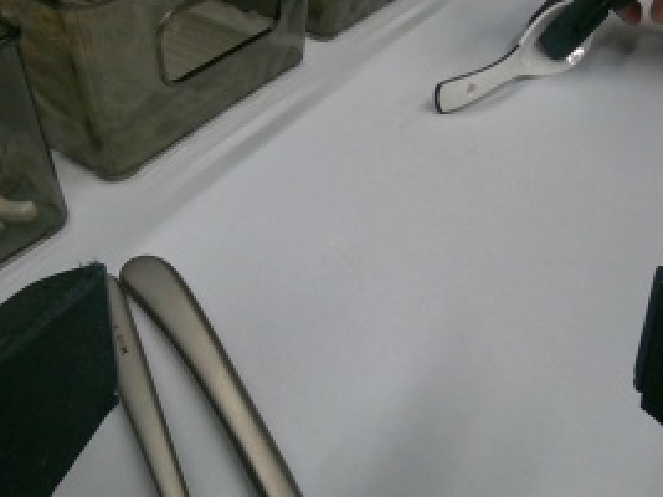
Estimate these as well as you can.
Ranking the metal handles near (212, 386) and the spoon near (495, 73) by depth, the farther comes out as the spoon.
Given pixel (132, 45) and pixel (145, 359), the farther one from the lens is pixel (132, 45).
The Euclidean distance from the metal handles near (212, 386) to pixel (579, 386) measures 125 millimeters.
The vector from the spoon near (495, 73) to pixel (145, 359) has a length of 247 millimeters.
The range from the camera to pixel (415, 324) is 198 millimeters.
